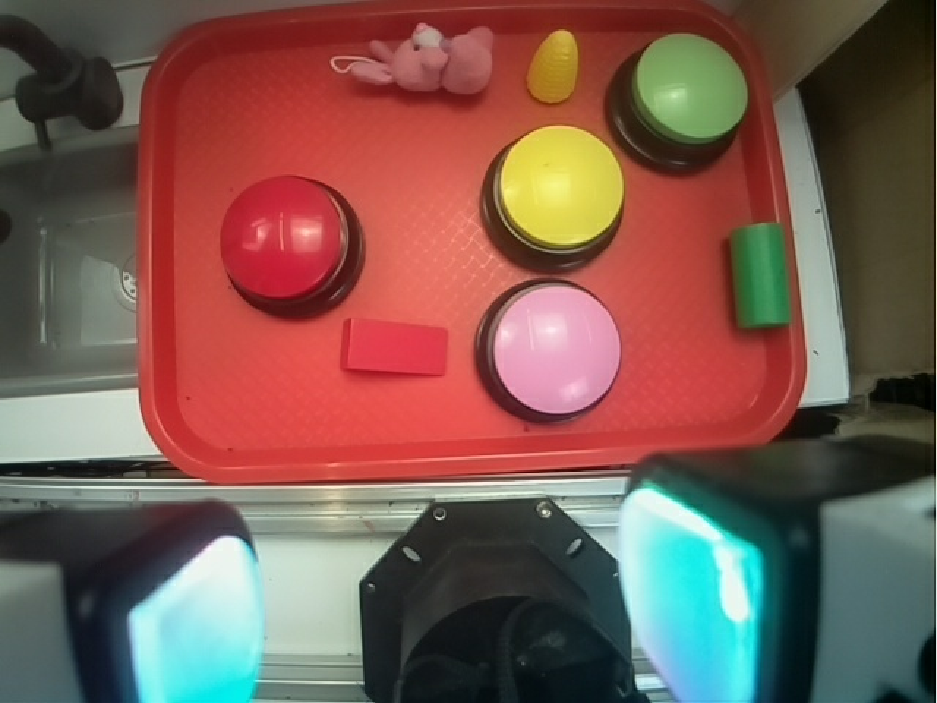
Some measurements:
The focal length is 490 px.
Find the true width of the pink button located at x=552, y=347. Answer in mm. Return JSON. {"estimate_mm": 75}
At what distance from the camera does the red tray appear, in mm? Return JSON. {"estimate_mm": 300}
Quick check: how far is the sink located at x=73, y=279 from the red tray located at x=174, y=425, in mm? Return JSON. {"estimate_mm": 131}
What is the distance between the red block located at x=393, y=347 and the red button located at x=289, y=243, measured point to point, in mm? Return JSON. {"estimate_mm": 87}
